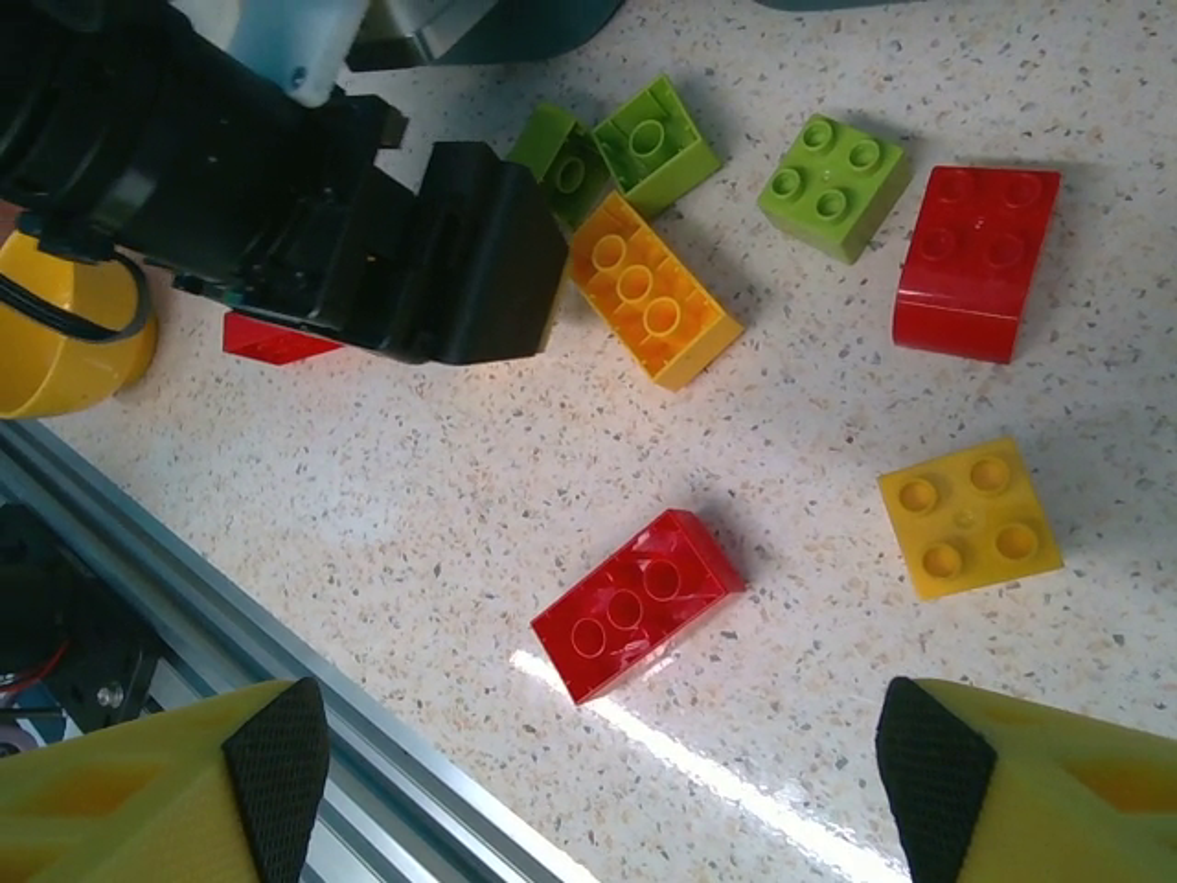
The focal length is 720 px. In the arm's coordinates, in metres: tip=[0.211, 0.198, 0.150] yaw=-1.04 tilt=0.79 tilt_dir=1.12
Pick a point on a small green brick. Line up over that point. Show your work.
Small green brick: at (832, 192)
Where the gripper would land: (833, 633)
Error right in the picture ≈ 0.013 m
Error up in the picture ≈ 0.127 m
Picture right, in the arm's axes = (cos(yaw), sin(yaw)) = (cos(-1.04), sin(-1.04)) = (0.506, -0.862)
Picture up, in the arm's axes = (-sin(yaw), cos(yaw)) = (0.862, 0.506)
Move = error right × picture right + error up × picture up = 0.013 × (0.506, -0.862) + 0.127 × (0.862, 0.506) = (0.116, 0.053) m
Target = tip + move = (0.211, 0.198) + (0.116, 0.053) = (0.327, 0.251) m
Distance to move = √(0.116² + 0.053²) = 0.128 m
Lined up already (within 0.02 m)? 0.128 ≥ 0.02, so no
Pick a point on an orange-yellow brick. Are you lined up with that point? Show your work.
Orange-yellow brick: at (635, 284)
Where the gripper would land: (833, 633)
Error right in the picture ≈ -0.053 m
Error up in the picture ≈ 0.113 m
Picture right, in the arm's axes = (cos(yaw), sin(yaw)) = (cos(-1.04), sin(-1.04)) = (0.506, -0.862)
Picture up, in the arm's axes = (-sin(yaw), cos(yaw)) = (0.862, 0.506)
Move = error right × picture right + error up × picture up = -0.053 × (0.506, -0.862) + 0.113 × (0.862, 0.506) = (0.071, 0.103) m
Target = tip + move = (0.211, 0.198) + (0.071, 0.103) = (0.282, 0.301) m
Distance to move = √(0.071² + 0.103²) = 0.125 m
Lined up (within 0.02 m)? 0.125 ≥ 0.02, so no
